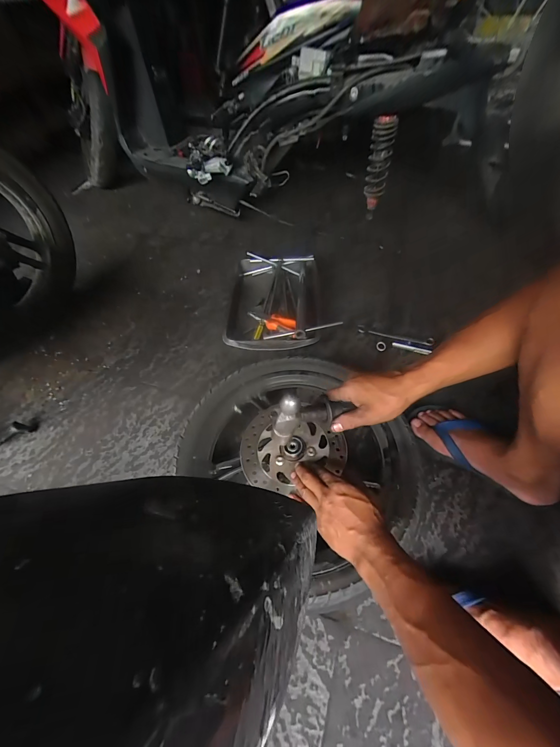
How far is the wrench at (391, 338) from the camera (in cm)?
74.9
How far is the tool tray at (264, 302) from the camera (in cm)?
81.8
